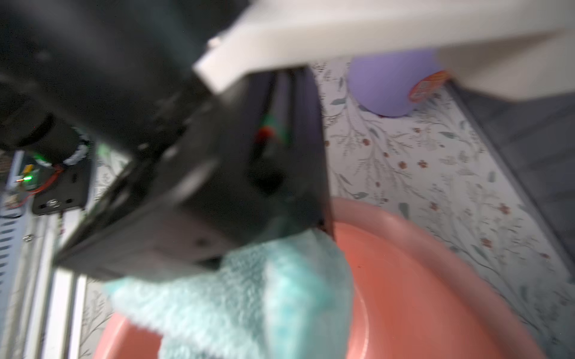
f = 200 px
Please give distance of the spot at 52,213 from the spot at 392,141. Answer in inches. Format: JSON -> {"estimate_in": 22.7}
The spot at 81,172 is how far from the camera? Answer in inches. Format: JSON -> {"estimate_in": 12.3}
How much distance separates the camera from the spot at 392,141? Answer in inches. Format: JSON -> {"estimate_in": 15.4}
